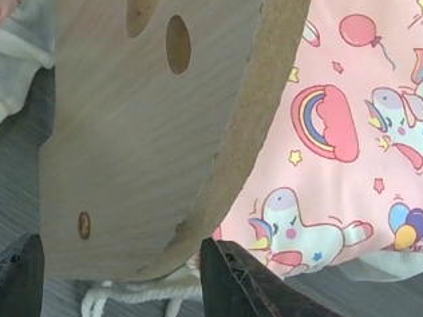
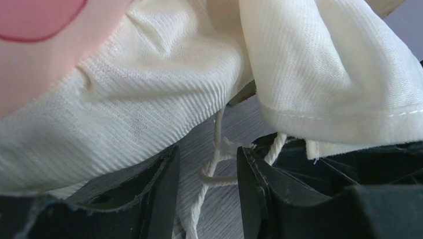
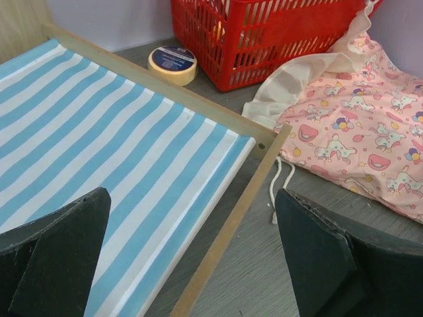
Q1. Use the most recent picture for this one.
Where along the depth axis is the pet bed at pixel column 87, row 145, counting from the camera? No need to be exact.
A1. 40 centimeters

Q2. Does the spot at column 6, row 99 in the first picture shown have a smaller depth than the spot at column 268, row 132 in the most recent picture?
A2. yes

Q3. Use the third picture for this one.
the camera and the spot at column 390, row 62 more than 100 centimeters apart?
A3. no

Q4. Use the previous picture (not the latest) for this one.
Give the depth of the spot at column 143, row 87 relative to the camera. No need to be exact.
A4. 7 centimeters

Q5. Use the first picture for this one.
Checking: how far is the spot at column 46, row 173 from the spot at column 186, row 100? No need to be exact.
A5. 18 centimeters

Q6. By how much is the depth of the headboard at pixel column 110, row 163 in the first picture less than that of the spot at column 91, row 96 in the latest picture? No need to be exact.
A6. 24 centimeters

